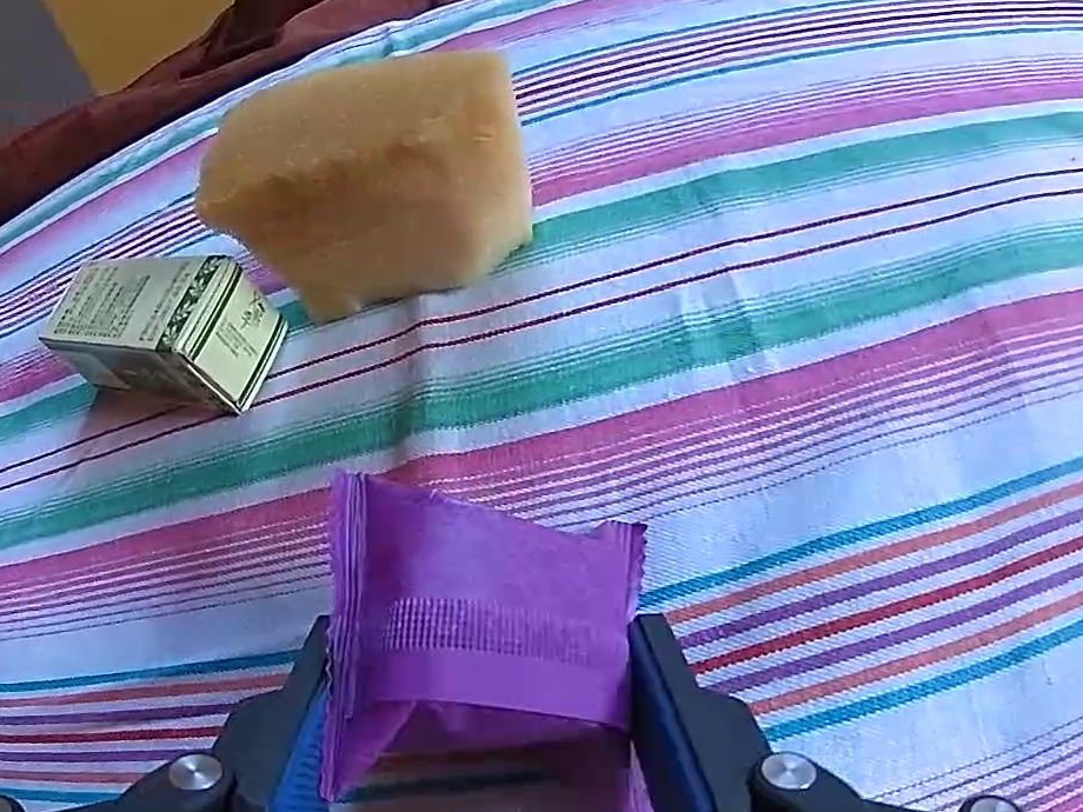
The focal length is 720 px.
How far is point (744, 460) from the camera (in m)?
0.135
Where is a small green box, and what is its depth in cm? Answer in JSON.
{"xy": [186, 328], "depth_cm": 16.2}
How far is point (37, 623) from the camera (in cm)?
17.0
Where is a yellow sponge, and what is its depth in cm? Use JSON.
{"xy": [383, 180], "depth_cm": 14.4}
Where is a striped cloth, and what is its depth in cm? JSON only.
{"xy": [984, 292], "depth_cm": 13.3}
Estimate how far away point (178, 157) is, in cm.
27.2
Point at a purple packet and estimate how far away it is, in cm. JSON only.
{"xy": [474, 626], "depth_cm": 10.0}
